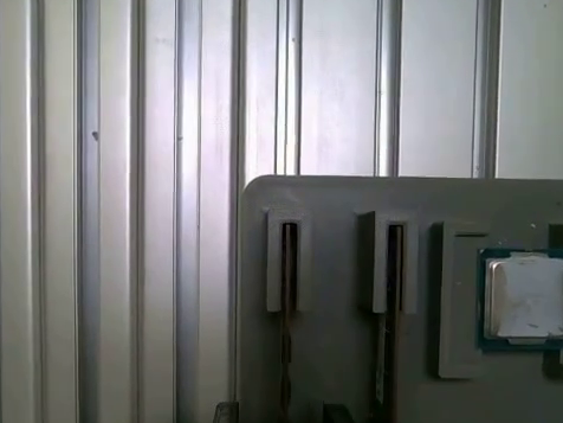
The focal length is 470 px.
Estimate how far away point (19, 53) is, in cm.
18.2
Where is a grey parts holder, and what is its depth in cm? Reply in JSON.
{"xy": [541, 412], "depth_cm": 18.1}
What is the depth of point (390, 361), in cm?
16.6
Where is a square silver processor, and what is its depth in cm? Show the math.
Position in the image: (528, 286)
Endpoints: (527, 343), (530, 253)
Span in the image = √((530 - 527)² + (343 - 253)²) = 90 px
Real span ≈ 3.3 cm
Depth = focal length × real span / span in the image = 470 × 3.3 / 90 = 17.2 cm
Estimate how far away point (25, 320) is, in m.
0.19
